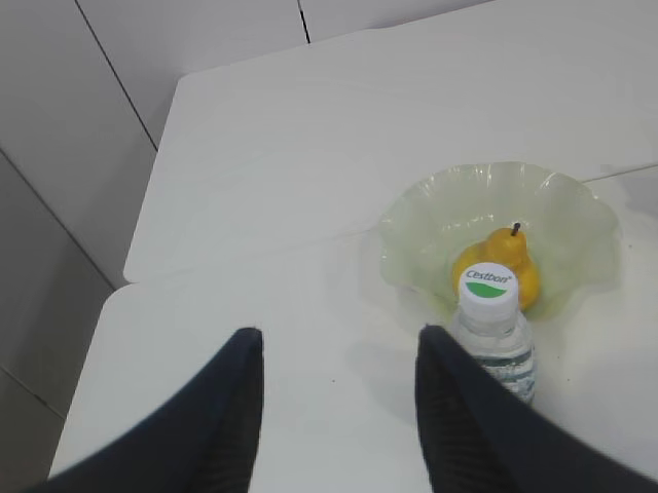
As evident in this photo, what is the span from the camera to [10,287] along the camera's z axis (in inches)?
43.08

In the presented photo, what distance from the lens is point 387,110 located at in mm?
797

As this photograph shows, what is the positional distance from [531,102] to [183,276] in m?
0.535

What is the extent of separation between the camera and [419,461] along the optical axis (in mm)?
396

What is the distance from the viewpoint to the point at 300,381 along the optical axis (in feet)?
1.546

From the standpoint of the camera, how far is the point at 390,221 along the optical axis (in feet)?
1.727

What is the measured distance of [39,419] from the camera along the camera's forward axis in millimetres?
1096

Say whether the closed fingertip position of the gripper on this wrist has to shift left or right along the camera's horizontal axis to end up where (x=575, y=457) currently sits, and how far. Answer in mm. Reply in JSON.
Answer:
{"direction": "right", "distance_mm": 31}

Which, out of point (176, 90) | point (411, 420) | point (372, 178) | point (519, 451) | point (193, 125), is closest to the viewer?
point (519, 451)

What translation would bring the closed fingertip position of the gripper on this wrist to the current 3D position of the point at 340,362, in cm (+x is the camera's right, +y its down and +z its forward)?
(0.8, 9.3, 35.7)

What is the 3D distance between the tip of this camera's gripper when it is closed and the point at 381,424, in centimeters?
33.4

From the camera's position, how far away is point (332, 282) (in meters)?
0.553

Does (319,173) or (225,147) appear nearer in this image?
(319,173)

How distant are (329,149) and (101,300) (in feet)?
3.193

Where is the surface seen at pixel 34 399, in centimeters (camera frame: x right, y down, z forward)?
(-63.5, 36.3, 109.7)

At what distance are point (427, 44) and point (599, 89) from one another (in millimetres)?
332

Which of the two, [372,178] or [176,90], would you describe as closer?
[372,178]

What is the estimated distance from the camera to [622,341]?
0.434 metres

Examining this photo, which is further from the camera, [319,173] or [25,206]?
[25,206]

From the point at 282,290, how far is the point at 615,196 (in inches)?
14.96

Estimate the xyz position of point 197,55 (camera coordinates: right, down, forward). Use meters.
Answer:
(-0.273, -0.361, 1.053)

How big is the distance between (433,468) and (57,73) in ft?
3.828

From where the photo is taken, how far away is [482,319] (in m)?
0.286

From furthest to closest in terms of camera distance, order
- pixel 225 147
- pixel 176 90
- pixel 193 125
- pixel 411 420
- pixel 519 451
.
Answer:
pixel 176 90
pixel 193 125
pixel 225 147
pixel 411 420
pixel 519 451

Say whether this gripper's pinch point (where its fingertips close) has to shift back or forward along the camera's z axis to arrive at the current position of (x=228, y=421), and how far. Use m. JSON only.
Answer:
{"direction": "back", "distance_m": 0.034}

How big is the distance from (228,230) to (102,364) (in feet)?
0.705

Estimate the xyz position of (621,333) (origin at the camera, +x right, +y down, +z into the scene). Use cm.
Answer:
(25.1, 8.9, 44.0)
